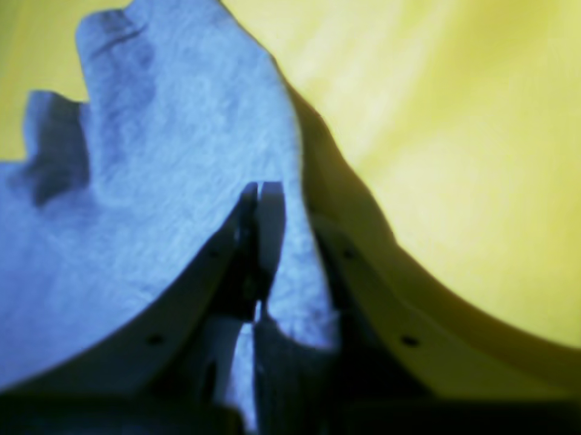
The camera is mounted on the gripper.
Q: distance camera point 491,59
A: 91 mm
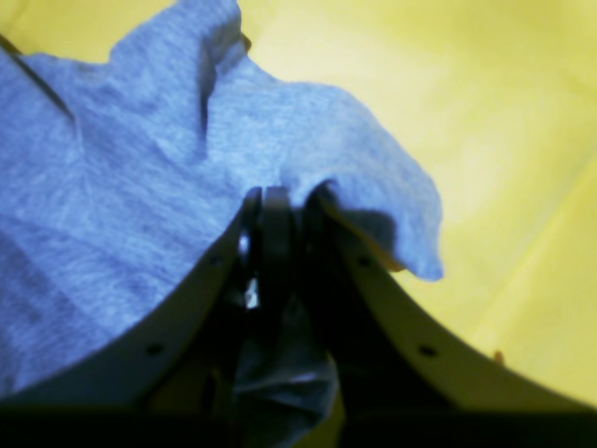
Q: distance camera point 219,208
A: 143 mm
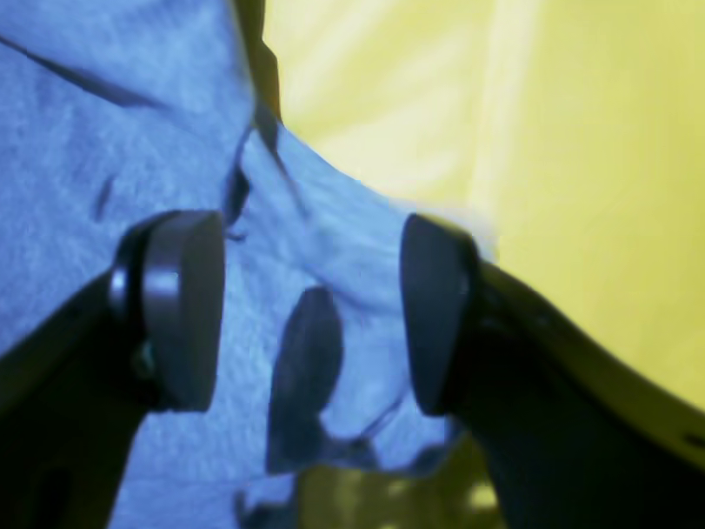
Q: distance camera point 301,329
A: 222 mm
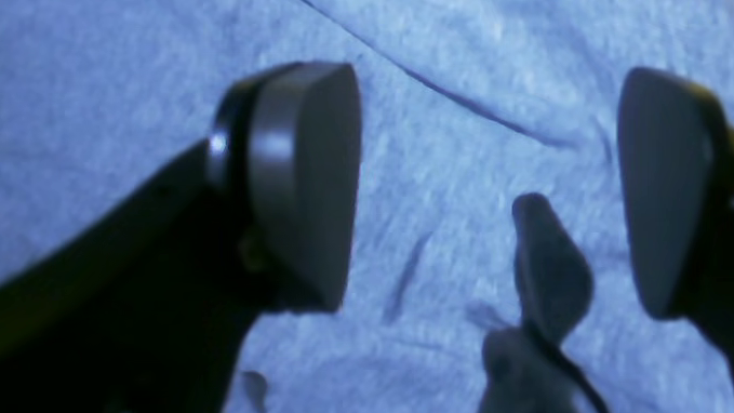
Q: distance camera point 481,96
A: 218 mm
